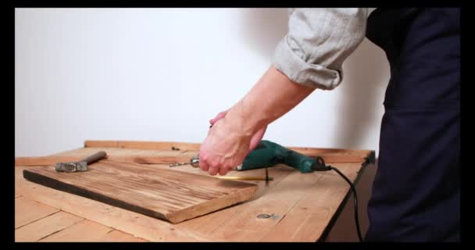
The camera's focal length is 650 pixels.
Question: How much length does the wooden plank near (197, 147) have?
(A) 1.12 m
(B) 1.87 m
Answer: (A)

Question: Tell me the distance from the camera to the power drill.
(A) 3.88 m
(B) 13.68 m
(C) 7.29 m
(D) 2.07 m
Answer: (D)

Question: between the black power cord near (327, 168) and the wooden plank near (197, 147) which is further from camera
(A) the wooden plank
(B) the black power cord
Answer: (A)

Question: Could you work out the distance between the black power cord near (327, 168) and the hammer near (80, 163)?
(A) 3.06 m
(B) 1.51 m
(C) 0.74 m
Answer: (C)

